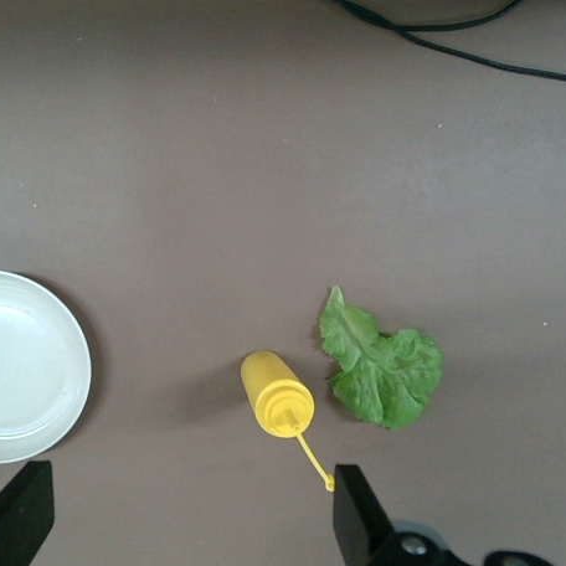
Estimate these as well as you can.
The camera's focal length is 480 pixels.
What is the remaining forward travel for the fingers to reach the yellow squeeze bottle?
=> Roughly 20.5 cm.
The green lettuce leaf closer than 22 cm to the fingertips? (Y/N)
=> N.
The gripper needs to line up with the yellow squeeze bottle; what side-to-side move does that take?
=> 5.4 cm to the right.
